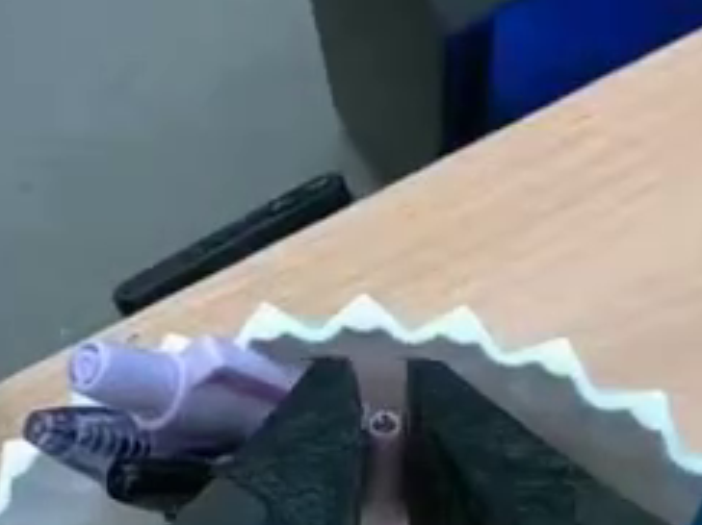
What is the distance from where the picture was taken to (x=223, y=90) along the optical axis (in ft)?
3.987

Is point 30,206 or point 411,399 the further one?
point 30,206

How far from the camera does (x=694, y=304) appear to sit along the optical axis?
0.762 feet

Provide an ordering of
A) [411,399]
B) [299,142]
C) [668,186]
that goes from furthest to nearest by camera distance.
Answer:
[299,142], [668,186], [411,399]

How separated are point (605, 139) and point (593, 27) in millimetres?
456

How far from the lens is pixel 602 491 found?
0.244 feet

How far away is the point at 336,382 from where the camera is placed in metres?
0.099

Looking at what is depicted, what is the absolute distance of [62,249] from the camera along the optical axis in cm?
117.5

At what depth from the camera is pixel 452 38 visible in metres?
0.593

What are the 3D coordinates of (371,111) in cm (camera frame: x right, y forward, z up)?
(1.8, 92.1, 15.0)

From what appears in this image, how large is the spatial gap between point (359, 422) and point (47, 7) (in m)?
1.319

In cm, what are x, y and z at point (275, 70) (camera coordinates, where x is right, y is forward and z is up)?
(-10.0, 121.6, 25.2)

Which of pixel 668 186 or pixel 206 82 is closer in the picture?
pixel 668 186

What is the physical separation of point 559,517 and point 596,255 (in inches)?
6.92

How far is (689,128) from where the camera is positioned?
0.245 meters

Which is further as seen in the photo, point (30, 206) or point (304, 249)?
point (30, 206)

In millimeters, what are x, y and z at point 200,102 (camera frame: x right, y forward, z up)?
(-199, 1213, 210)

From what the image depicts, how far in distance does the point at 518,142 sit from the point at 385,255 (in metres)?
0.046

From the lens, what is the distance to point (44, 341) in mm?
1145

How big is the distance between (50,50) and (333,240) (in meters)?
1.132

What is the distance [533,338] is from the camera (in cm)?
23.3

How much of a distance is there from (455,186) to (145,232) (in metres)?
0.969

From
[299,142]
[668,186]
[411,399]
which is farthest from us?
[299,142]
